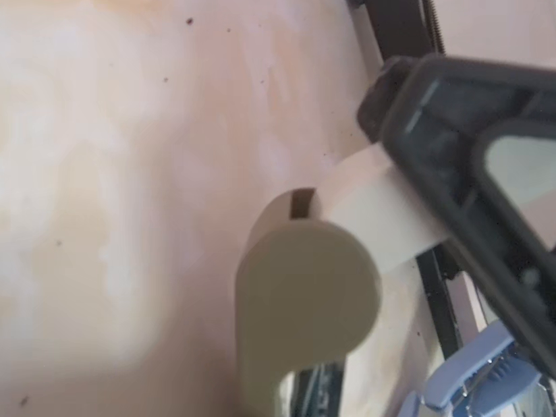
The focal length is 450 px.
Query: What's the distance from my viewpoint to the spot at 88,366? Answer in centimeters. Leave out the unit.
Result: 8.5
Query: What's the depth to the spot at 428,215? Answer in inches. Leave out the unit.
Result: 3.1
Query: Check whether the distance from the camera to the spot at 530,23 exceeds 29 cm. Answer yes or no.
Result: No.
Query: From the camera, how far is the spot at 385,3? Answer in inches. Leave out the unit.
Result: 7.3
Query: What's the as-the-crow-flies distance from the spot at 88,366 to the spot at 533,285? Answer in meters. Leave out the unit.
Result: 0.078
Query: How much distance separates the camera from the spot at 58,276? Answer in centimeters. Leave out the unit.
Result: 8.2
